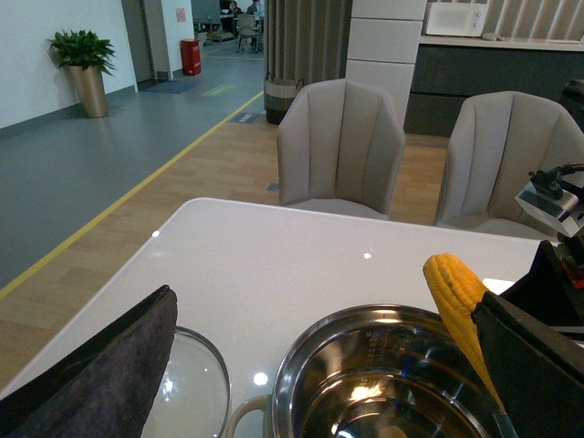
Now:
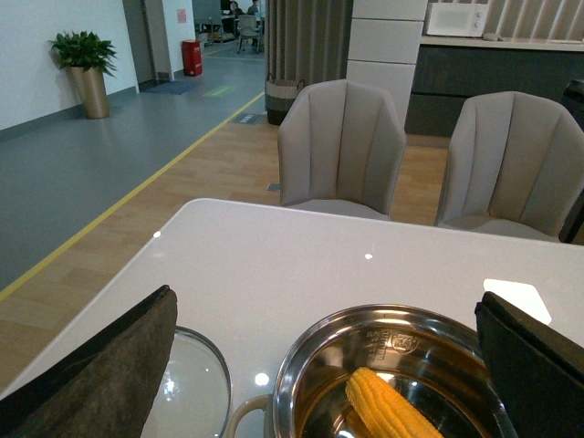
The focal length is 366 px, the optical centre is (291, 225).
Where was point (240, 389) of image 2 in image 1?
[239, 389]
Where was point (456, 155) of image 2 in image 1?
[455, 155]
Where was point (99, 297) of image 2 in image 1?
[98, 297]
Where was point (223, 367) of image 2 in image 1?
[221, 367]
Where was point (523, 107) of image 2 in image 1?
[522, 106]
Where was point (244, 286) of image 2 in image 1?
[243, 286]
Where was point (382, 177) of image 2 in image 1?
[381, 177]
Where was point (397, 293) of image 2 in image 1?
[396, 293]
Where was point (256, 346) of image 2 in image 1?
[255, 346]
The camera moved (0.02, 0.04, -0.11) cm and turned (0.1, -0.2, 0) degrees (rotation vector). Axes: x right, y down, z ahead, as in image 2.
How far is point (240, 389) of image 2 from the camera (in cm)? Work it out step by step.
In image 1: (239, 389)
Lens distortion: small
With the camera's turn undone = (239, 389) rotated by (-0.1, 0.2, 0) degrees = (240, 390)
Shift in y = 390 - 389 = 1 px, too small to triangulate
Estimated depth ≈ 46.9 cm
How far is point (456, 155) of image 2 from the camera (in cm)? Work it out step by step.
In image 1: (455, 155)
Lens distortion: small
With the camera's turn undone = (455, 155) rotated by (-0.1, 0.2, 0) degrees = (456, 156)
Shift in y = 156 - 155 = 1 px, too small to triangulate
Estimated depth ≈ 128.3 cm
